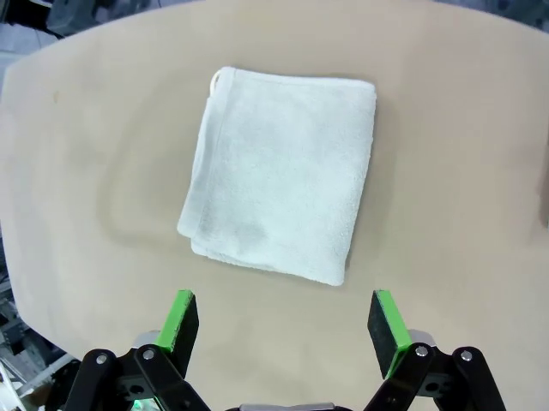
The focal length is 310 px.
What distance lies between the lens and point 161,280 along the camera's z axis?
382 millimetres

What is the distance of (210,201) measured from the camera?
0.339 meters

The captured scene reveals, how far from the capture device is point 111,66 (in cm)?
34.7

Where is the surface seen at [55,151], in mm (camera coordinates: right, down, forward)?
(-352, -98, 404)

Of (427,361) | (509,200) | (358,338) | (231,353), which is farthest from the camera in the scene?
(231,353)

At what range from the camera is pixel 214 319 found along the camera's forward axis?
370mm

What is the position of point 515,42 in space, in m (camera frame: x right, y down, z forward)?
(0.249, -0.176, 0.216)

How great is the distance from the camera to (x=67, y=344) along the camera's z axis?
19.76 inches

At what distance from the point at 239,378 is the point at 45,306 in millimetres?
447

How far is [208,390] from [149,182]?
308 millimetres

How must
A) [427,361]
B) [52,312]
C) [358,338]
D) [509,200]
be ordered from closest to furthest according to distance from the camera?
[427,361] → [509,200] → [358,338] → [52,312]

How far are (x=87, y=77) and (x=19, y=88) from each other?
238 millimetres

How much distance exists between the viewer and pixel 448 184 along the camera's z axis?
0.267 meters

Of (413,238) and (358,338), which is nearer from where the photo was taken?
(413,238)

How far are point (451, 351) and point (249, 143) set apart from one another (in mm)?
326

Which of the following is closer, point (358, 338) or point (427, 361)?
point (427, 361)

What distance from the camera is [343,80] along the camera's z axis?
275 millimetres

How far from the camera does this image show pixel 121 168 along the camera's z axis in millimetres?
367

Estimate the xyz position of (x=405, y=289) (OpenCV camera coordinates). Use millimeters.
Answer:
(134, 81, 297)

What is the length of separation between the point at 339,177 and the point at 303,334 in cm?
18.2

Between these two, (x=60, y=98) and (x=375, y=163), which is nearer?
(x=375, y=163)

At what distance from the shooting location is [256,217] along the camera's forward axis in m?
0.327

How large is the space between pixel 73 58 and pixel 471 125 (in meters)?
0.535
